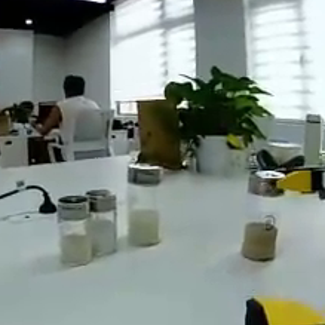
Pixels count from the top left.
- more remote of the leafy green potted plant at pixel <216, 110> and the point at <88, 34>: point at <88, 34>
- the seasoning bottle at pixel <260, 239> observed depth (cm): 41
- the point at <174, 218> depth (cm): 60
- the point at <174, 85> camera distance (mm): 1097
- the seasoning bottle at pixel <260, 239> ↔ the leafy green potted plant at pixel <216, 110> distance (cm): 68
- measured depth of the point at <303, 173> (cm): 37
